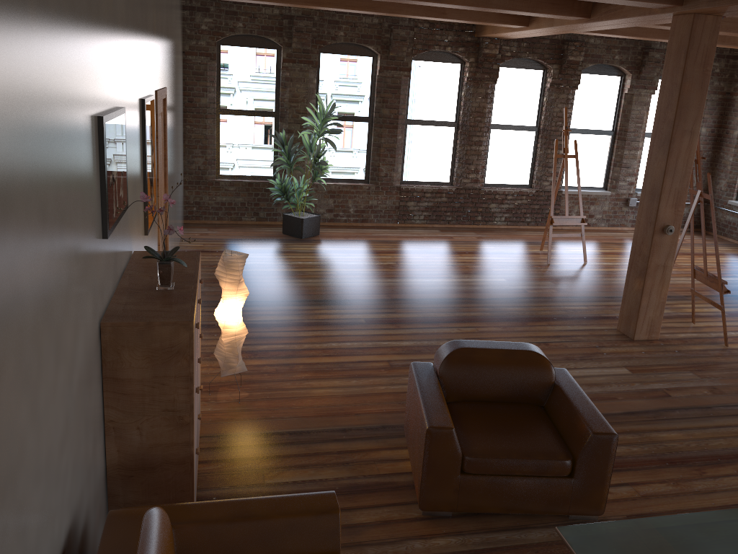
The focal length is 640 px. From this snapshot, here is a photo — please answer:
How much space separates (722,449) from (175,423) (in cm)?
373

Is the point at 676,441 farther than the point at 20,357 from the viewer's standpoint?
Yes

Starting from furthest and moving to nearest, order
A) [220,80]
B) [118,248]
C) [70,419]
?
[220,80] > [118,248] > [70,419]

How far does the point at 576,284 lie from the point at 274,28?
18.3 feet

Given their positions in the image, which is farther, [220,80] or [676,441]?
[220,80]

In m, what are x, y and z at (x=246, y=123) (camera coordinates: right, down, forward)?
(-1.89, -1.90, 9.82)

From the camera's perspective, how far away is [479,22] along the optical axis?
320 inches

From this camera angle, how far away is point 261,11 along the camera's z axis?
927 centimetres

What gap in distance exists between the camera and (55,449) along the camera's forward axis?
81.7 inches

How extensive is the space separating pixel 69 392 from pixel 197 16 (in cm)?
793

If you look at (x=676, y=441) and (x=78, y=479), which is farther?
(x=676, y=441)

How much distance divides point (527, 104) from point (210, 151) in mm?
5299

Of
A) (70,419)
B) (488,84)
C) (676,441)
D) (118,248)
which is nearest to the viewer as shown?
(70,419)

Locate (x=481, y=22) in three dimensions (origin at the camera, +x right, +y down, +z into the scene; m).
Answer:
(1.44, -2.88, 8.18)

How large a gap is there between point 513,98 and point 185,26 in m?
5.32

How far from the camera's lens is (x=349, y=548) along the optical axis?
328 cm

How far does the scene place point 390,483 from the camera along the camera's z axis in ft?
12.6

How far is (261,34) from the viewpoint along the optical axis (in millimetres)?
9350

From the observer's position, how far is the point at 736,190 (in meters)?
11.3

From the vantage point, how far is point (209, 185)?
980cm

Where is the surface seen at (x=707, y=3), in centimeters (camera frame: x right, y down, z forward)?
(279, -200, 526)

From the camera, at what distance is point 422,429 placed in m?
3.52

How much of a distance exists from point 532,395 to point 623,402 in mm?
1452
